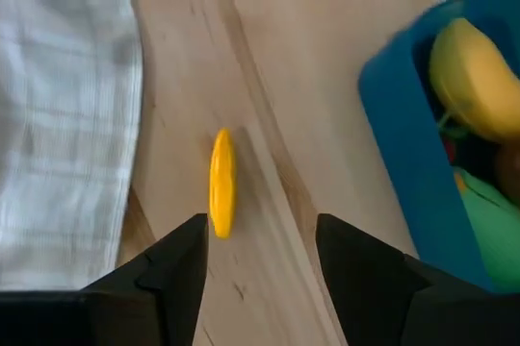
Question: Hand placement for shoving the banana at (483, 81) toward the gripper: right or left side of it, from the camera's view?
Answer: Right.

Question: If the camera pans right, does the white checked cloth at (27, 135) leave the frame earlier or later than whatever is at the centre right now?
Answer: Earlier.

